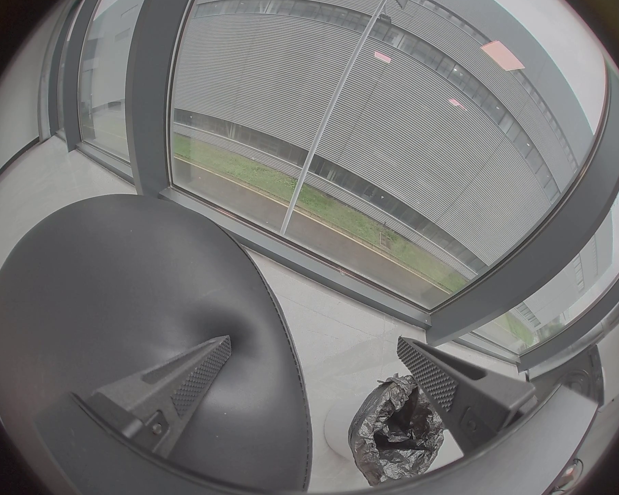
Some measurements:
Query: What distance is there between the spot at pixel (364,93) and the spot at pixel (353,258)? Give it in cm.
Result: Somewhere around 52.3 cm.
Query: Could you check if the spot at pixel (373,287) is closer to the camera than 100 cm? Yes or no?
Result: Yes.
Query: For this image, is the spot at pixel (195,135) less than 30 cm away from the camera? Yes or no?
Result: No.
Query: The spot at pixel (364,93) or the spot at pixel (228,169): which one is farther away from the camera?
Result: The spot at pixel (228,169) is further.
Query: From the spot at pixel (228,169), how far is the spot at pixel (417,278)? Give it in cm.
Result: Around 80.5 cm.
Query: Looking at this photo, is the spot at pixel (417,278) farther from the camera than the spot at pixel (440,139)? Yes or no?
Result: Yes.
Query: Tell me the distance between the camera and the spot at pixel (353,258). Give it in cm.
Result: It's 65.3 cm away.
